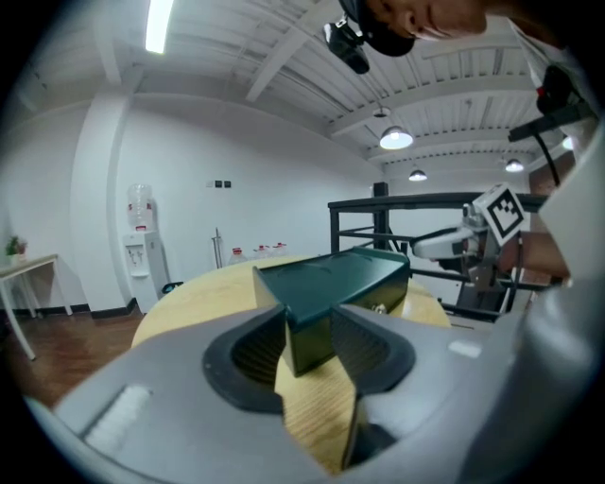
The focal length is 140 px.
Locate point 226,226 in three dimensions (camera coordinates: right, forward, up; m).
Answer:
(-0.846, 1.436, 0.163)

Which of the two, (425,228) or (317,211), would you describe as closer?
(317,211)

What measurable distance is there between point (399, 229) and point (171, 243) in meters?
5.003

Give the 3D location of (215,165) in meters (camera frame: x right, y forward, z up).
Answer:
(-0.940, 1.260, 0.796)

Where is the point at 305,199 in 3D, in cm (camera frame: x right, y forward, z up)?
(2.0, 201.9, 60.1)

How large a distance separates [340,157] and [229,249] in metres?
2.355

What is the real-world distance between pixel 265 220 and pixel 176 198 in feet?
3.265

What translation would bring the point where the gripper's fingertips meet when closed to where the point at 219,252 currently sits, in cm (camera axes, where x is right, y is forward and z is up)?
(-92.8, 131.2, -7.2)

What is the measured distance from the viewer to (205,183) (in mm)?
1238

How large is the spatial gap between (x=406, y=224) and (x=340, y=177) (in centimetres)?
278.6

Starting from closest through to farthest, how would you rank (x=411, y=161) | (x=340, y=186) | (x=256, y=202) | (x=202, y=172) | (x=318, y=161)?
(x=202, y=172), (x=256, y=202), (x=318, y=161), (x=340, y=186), (x=411, y=161)

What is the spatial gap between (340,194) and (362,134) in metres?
1.112

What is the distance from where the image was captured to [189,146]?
1.052 meters

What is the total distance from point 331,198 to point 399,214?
9.314 feet

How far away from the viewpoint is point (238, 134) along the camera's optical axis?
4.366ft

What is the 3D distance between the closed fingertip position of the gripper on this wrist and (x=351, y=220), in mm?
2810

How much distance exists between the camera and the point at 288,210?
6.147ft

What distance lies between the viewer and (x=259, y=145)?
149.9cm

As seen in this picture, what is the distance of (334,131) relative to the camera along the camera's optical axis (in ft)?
6.625

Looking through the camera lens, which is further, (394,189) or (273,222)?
(394,189)

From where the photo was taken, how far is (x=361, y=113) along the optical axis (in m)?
1.633

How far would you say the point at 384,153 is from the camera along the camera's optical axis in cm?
261.2

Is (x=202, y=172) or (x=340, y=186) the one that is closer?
(x=202, y=172)

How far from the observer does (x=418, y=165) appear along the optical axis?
2.748 meters

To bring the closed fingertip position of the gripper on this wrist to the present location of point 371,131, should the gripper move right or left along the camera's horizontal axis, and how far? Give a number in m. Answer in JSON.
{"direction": "right", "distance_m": 1.080}

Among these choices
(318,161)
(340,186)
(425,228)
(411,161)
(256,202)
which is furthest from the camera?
(425,228)
